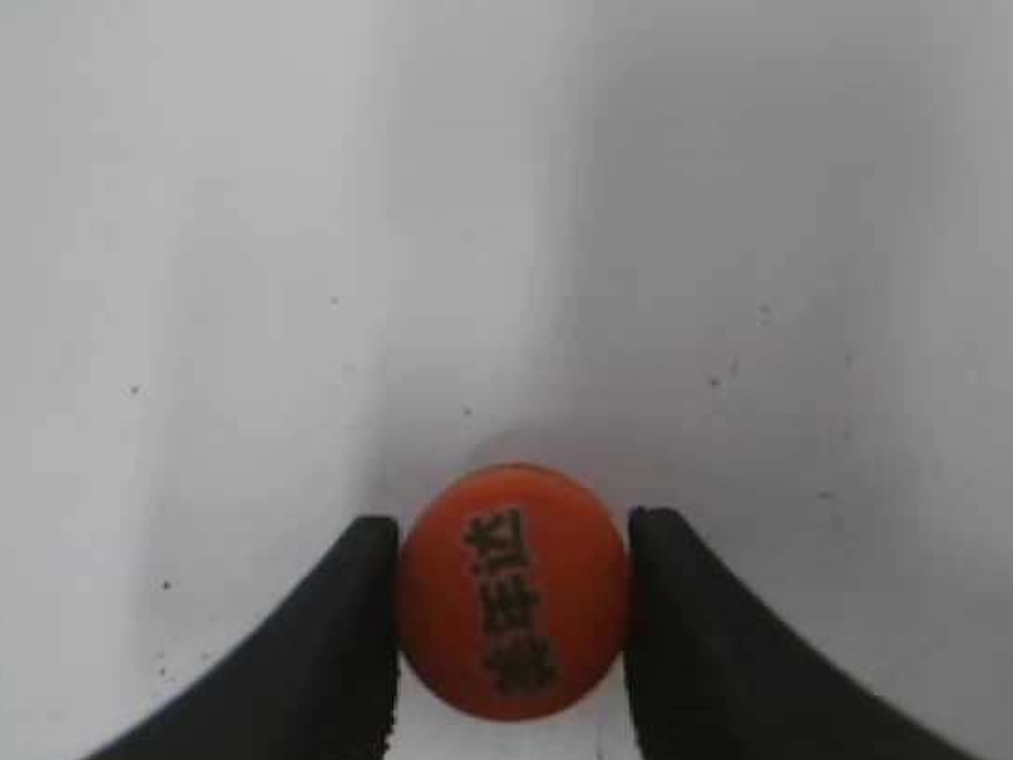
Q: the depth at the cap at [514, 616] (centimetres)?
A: 10 cm
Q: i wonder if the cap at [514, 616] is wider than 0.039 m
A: no
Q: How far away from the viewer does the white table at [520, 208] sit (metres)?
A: 0.12 m
